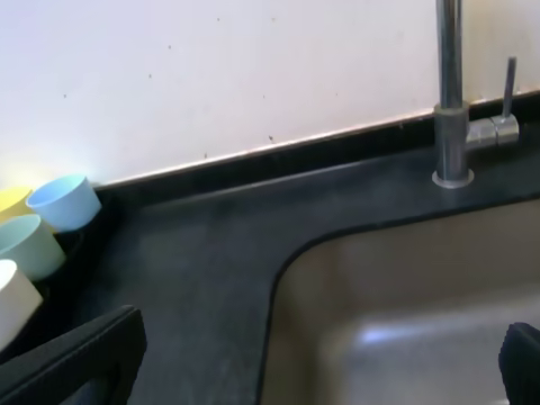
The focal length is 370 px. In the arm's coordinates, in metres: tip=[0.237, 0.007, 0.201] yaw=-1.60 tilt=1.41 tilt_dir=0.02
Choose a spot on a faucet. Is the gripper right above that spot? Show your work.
Faucet: pixel (450, 90)
Going straight down, the gripper lands: below the image
Offset right in the image ≈ 0.103 m
Offset up in the image ≈ 0.303 m
Image right, in the arm's axes = (cos(yaw), sin(yaw)) = (cos(-1.60), sin(-1.60)) = (-0.029, -1.000)
Image up, in the arm's axes = (-sin(yaw), cos(yaw)) = (1.000, -0.029)
Move = offset right · image right + offset up · image up = 0.103 · (-0.029, -1.000) + 0.303 · (1.000, -0.029) = (0.300, -0.112) m
Goal = tip + move = (0.237, 0.007) + (0.300, -0.112) = (0.537, -0.105) m
Distance to move = √(0.300² + (-0.112)²) = 0.320 m
Lined up (within 0.02 m)? 0.320 ≥ 0.02, so no
